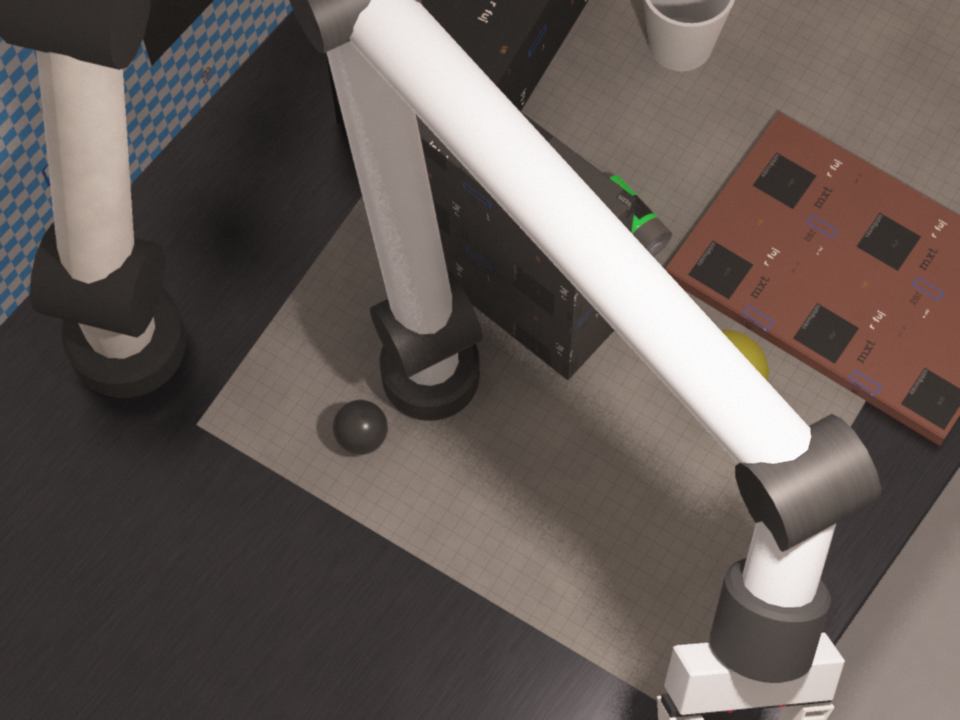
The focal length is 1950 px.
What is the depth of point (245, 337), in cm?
145.2
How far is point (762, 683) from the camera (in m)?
1.129
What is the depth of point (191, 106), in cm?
198.1
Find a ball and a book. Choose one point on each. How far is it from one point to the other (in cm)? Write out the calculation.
Ball: pixel (360, 427), depth ≈ 138.2 cm
Book: pixel (837, 273), depth ≈ 145.0 cm
Gap in the image plane ≈ 36.8 cm
Depth gap = 145.0 − 138.2 = 6.8 cm
Total distance = √(gap in the image plane² + depth gap²) = √(36.8² + 6.8²) = 37.4 cm
